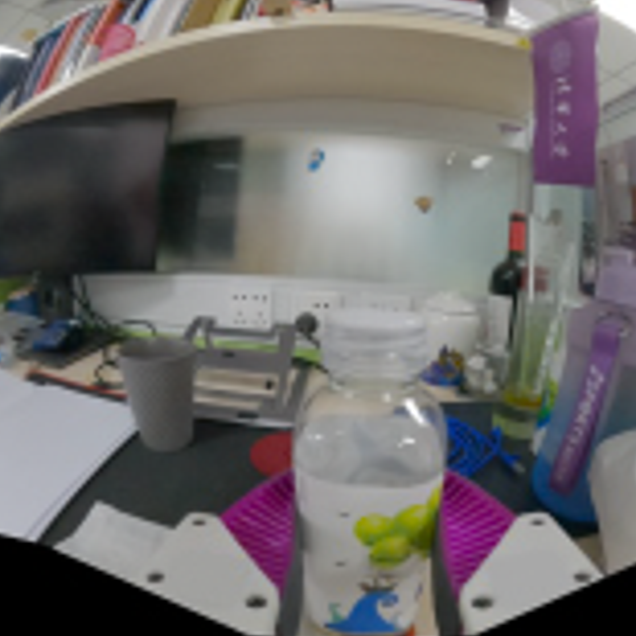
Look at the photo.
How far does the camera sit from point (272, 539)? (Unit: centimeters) around 9.1 cm
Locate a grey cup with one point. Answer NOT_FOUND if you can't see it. (162, 391)
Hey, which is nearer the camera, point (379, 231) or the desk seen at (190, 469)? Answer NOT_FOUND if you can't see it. the desk seen at (190, 469)
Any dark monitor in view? yep
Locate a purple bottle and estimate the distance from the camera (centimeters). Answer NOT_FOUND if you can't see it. (601, 379), 18.0 cm
